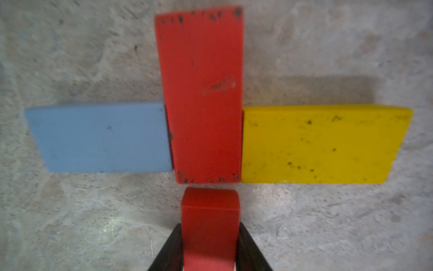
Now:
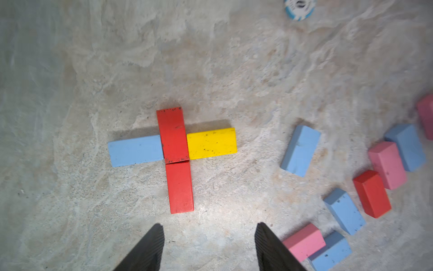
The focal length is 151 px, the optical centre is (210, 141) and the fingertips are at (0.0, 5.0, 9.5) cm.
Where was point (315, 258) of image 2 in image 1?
out of view
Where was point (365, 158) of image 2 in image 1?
out of view
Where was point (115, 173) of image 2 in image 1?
[72, 176]
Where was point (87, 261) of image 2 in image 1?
out of view
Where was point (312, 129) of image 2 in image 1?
out of view
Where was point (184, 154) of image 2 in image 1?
[229, 170]
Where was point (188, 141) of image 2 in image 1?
[246, 133]
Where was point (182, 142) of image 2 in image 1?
[227, 134]
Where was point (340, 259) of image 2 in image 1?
out of view
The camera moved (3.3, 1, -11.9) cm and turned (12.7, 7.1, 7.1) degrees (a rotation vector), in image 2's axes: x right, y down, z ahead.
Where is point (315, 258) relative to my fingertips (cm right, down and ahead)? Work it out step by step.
In image 1: out of view, so can't triangulate
Estimated depth ≈ 21.6 cm
Right of the camera ≈ 15.2 cm
Down from the camera ≈ 15.6 cm
From the fingertips = (right, down, depth) - fingertips = (15.2, 15.6, 21.6) - (0.0, 5.0, 9.5) = (15.2, 10.6, 12.1) cm
Between the fingers? no
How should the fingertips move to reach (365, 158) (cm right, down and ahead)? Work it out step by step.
In image 1: out of view, so can't triangulate
Estimated depth ≈ 21.9 cm
Right of the camera ≈ 22.5 cm
Down from the camera ≈ 2.2 cm
From the fingertips = (right, down, depth) - fingertips = (22.5, 2.2, 21.9) - (0.0, 5.0, 9.5) = (22.5, -2.8, 12.4) cm
Between the fingers? no
